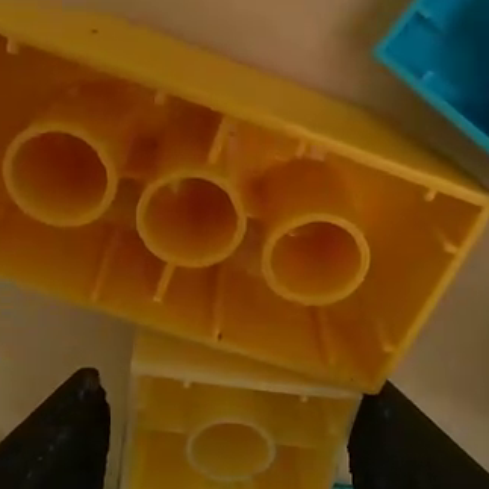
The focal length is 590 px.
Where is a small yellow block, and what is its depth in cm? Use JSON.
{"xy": [158, 485], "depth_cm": 8.9}
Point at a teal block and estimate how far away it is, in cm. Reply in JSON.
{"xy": [480, 0], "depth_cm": 7.2}
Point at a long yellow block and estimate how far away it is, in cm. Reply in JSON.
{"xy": [179, 73], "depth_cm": 6.7}
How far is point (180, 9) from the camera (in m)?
0.082
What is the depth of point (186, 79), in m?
0.065
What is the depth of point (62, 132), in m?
0.074
